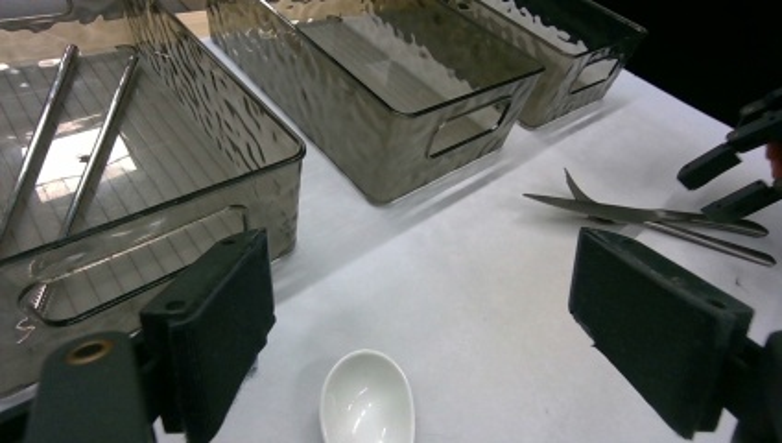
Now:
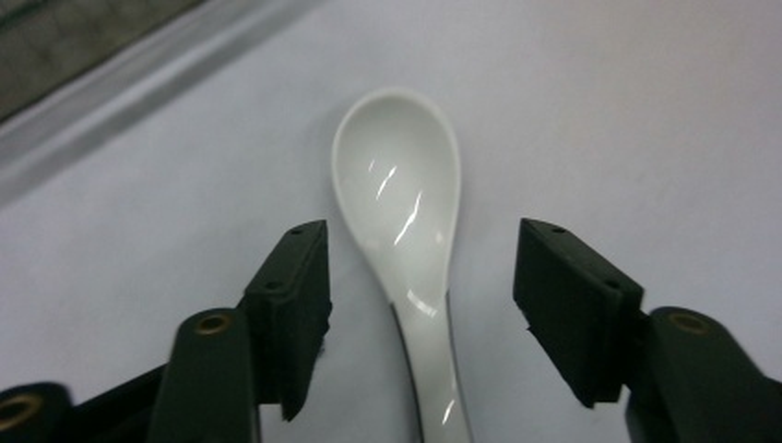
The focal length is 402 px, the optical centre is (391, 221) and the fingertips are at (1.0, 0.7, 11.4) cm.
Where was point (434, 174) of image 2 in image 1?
[396, 413]
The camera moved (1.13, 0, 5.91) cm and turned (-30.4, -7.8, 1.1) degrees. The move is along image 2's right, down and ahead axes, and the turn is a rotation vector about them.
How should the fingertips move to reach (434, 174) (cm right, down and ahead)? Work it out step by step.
In image 1: (396, 413)
Lens distortion: small, but there's too little parallax to triangulate reliably
Estimated depth ≈ 13.9 cm
Right of the camera = (x − centre x) × depth / focal length = (434 − 391) × 13.9 / 402 = 1.5 cm
Down from the camera = (y − centre y) × depth / focal length = (174 − 221) × 13.9 / 402 = -1.6 cm
Offset = (right, down, depth) − fingertips = (1.5, -1.6, 13.9) − (1.0, 0.7, 11.4) = (0.5, -2.3, 2.5) cm
Is that point where the fingertips would close? no
